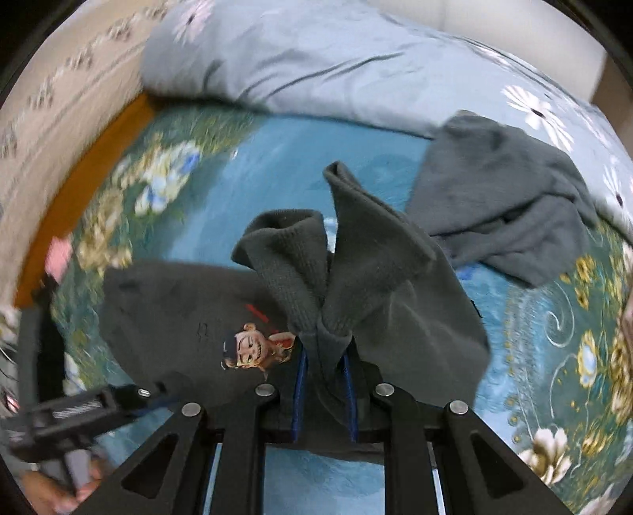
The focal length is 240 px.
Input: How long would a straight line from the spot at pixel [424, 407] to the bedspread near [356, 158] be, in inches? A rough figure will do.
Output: around 15 inches
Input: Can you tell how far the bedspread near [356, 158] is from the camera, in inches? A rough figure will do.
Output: around 14 inches
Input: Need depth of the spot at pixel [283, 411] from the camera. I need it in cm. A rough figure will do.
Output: around 7 centimeters
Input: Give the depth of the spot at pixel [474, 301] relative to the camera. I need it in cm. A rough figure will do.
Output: around 26 centimeters
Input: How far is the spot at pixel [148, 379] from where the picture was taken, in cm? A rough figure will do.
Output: around 23 centimeters
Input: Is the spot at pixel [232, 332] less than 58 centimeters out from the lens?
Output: yep
